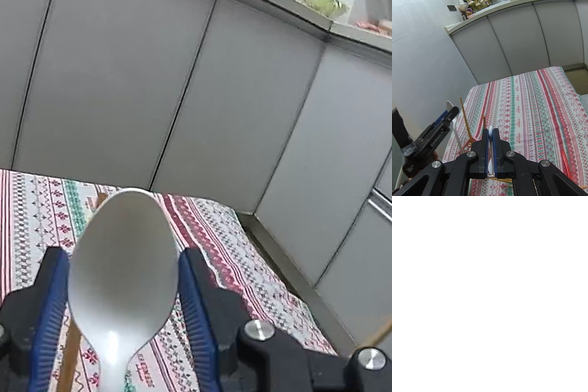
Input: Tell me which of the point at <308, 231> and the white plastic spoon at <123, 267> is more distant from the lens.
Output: the point at <308, 231>
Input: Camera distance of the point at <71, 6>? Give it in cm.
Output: approx. 85.1 cm
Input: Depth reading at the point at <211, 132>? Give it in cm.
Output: approx. 117.6 cm
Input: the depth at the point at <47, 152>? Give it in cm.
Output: approx. 99.2 cm
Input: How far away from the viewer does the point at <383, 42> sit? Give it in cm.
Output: approx. 99.5 cm
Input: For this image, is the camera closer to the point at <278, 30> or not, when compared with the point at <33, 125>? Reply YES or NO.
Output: NO
